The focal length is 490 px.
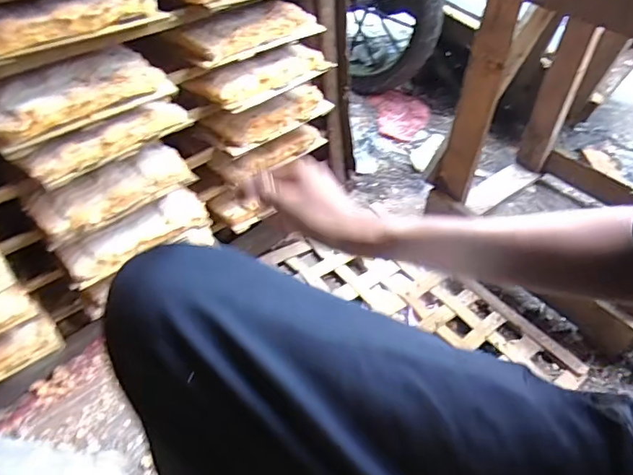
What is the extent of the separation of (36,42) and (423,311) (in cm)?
71.0

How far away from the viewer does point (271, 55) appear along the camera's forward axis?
2.545ft

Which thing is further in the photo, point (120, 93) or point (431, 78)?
point (431, 78)

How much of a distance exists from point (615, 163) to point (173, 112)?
1.192 m

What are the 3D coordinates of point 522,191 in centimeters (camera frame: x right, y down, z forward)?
(50.9, -11.4, 117.8)

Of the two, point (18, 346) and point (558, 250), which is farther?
point (18, 346)

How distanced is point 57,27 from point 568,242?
22.10 inches

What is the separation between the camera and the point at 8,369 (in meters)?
0.690

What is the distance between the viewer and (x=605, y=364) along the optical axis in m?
0.834

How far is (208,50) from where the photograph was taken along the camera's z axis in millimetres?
705

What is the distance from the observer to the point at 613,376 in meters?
0.823

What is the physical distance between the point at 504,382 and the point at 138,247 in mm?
567

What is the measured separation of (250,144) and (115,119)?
0.783 feet

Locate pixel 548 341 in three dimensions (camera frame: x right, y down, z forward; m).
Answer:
(0.416, 0.185, 0.862)

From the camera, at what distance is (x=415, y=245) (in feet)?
1.289

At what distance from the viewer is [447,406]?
30.2cm

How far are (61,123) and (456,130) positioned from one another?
2.150 feet

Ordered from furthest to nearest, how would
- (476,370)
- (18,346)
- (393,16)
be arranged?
(393,16), (18,346), (476,370)

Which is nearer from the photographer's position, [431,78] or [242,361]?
[242,361]

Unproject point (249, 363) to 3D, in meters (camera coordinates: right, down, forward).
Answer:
(-0.039, 0.074, 0.292)

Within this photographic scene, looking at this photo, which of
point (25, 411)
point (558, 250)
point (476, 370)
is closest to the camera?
point (476, 370)

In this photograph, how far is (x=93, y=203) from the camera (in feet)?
2.224

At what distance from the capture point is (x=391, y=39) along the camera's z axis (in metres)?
1.977
